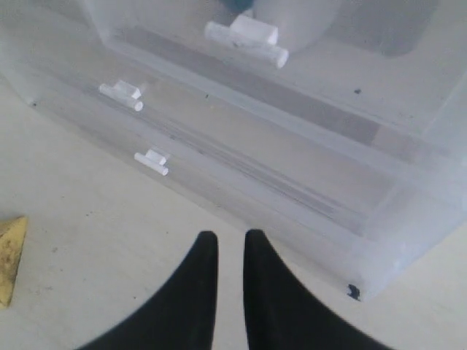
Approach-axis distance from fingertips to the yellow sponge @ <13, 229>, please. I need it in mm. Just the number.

139

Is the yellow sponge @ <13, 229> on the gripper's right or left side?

left

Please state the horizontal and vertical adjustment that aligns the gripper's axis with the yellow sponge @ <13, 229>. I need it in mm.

left: 164, then down: 74

